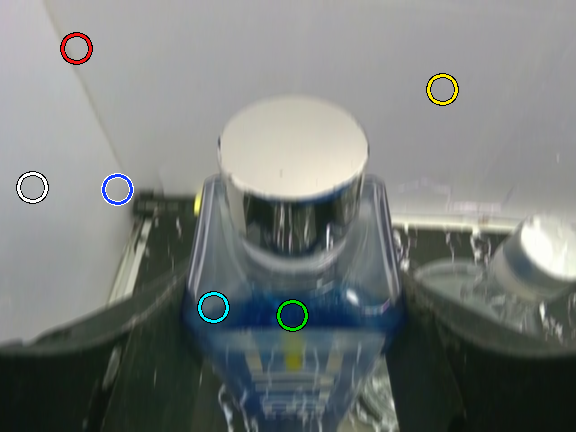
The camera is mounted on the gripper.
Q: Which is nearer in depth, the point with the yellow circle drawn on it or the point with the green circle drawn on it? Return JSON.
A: {"value": "point with the green circle drawn on it"}
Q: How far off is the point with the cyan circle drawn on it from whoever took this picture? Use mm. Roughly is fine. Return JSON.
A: {"value_mm": 103}
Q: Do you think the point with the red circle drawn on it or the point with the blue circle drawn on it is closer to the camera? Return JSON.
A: {"value": "point with the red circle drawn on it"}
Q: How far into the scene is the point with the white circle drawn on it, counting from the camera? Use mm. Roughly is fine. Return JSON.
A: {"value_mm": 290}
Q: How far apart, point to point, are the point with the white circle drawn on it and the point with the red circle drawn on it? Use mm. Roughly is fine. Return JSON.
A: {"value_mm": 120}
